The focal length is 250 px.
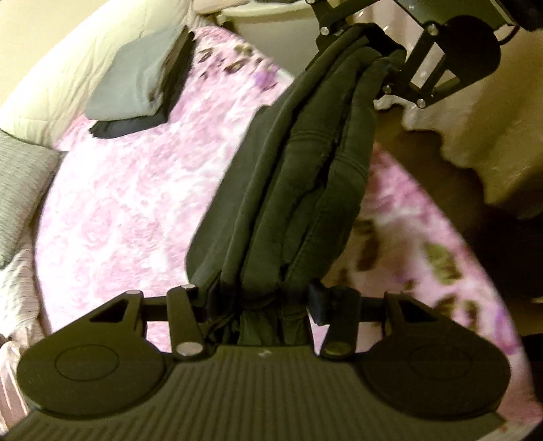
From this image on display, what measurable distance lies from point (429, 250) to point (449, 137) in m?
0.723

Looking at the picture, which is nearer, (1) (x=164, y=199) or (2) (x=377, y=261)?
(2) (x=377, y=261)

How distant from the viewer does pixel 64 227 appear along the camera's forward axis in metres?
0.512

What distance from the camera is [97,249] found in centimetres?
44.2

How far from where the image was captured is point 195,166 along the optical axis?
1.411 ft

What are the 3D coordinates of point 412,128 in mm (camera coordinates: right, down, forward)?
(590, -380, 849)

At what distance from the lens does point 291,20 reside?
0.679 m

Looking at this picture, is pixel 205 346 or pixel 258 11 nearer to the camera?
pixel 205 346

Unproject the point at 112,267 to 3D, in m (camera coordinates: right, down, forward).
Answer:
(-0.295, 0.086, 0.415)

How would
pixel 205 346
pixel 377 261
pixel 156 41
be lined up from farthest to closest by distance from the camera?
pixel 156 41 > pixel 377 261 > pixel 205 346

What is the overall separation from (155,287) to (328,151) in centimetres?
35.9

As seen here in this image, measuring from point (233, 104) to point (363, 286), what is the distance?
1.305 feet

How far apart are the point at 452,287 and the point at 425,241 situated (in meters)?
0.077

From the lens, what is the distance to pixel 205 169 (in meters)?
0.421

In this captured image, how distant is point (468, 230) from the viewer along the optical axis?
71.0 centimetres

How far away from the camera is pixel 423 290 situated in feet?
0.907

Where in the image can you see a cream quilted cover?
(68,85)

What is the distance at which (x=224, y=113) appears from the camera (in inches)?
17.97
